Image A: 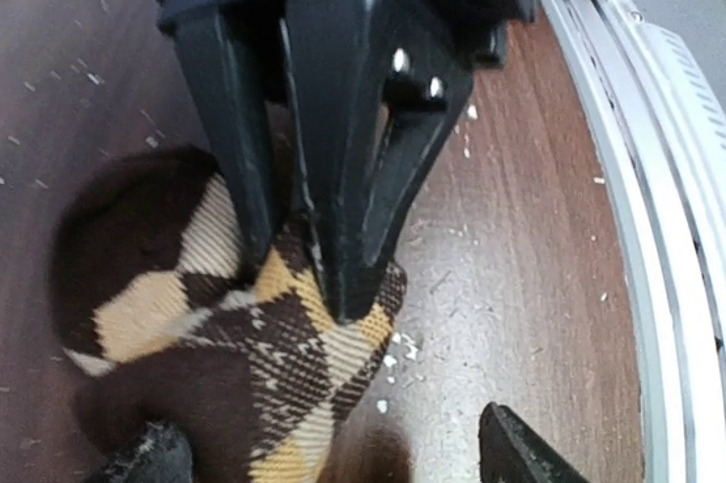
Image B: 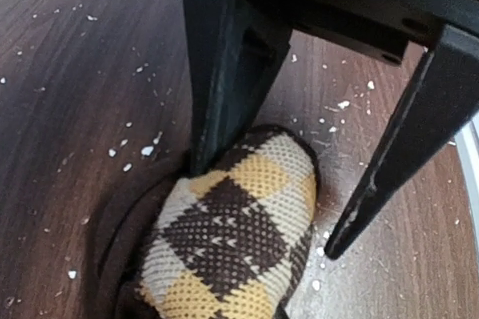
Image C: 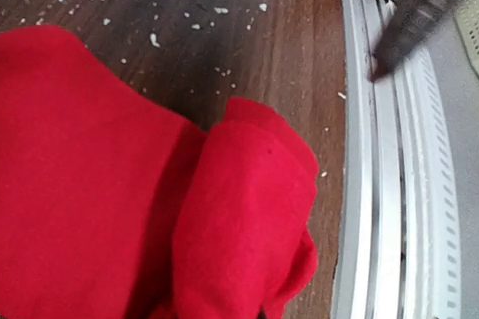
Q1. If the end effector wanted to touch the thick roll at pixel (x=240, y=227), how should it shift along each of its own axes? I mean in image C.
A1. The move that takes the tool tip to the thick roll at pixel (x=240, y=227), in its own frame, is 4 mm right, 36 mm up and 0 mm forward.

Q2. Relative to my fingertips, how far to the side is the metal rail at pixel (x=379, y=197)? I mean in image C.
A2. The lateral offset of the metal rail at pixel (x=379, y=197) from the gripper fingertips is 87 mm right.

